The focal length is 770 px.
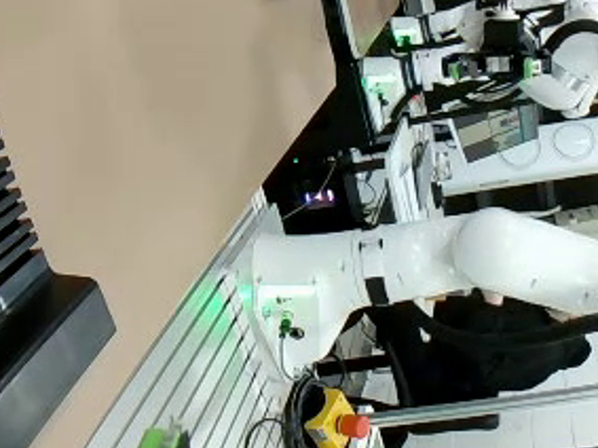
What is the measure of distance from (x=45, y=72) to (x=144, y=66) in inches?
5.23

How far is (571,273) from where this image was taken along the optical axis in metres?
0.921

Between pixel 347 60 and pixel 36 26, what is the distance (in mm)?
1651

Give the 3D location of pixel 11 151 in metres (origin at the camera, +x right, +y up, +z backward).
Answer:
(-0.149, 0.037, -0.377)

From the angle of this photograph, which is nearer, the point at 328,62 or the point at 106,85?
the point at 106,85

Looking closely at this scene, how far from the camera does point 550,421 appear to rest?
3653 mm

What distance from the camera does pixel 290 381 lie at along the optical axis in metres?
1.107

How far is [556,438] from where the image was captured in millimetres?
3521

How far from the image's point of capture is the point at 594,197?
4.928 meters

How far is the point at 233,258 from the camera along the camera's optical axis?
0.998 metres

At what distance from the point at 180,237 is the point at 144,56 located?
13.5 centimetres

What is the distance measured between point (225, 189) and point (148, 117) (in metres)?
0.136

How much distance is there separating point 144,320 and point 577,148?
153.64 inches

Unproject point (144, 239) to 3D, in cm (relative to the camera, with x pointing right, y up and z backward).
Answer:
(-10.3, -1.0, -50.4)

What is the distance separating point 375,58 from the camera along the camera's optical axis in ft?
6.944

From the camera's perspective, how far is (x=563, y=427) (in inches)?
141.07

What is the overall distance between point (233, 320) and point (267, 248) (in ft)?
0.442

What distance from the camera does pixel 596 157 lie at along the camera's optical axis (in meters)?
4.030

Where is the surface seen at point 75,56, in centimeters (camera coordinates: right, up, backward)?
(-13.8, 10.1, -44.8)
